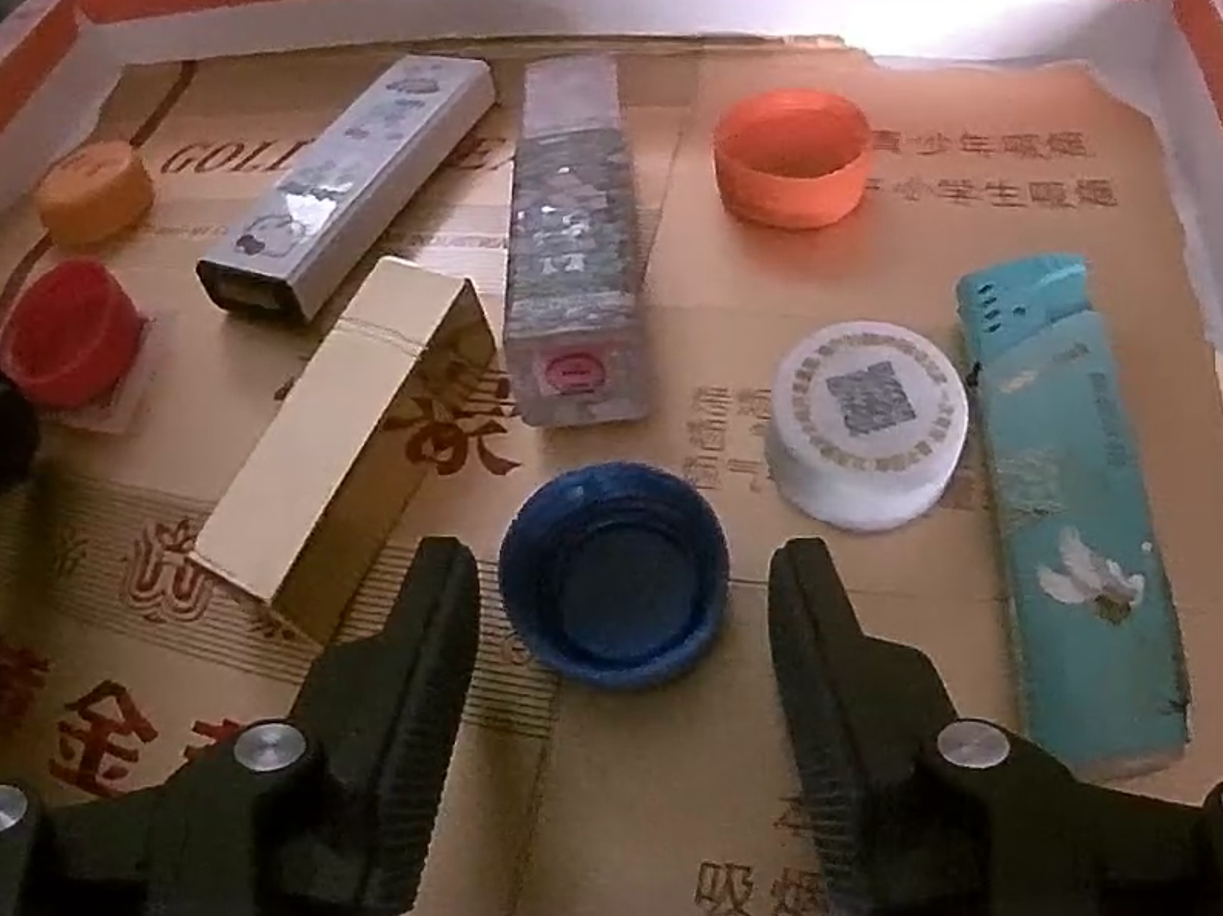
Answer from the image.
Input: When passing the blue cap near 617,552 over to the orange cap near 94,190, does the object travel rightward in the photo?
Output: No
Input: If the orange cap near 94,190 were moved slightly rightward in the frame, would it get farther from the white cap near 865,406 in the image?
Output: No
Input: Discarding the one that sits higher in the picture, which of the orange cap near 94,190 or the white cap near 865,406 is kept?
Output: The white cap
Input: Suppose the image is cut down the middle and the two halves trade places. Would the teal box near 1089,586 then sit in the right-hand half?
Output: No
Input: Which statement about distance from the camera is false: the white cap near 865,406 is nearer or the orange cap near 94,190 is nearer?
Output: The orange cap is nearer
Input: If someone viewed this photo upside down, would the white cap near 865,406 look higher than the orange cap near 94,190 to them?
Output: Yes
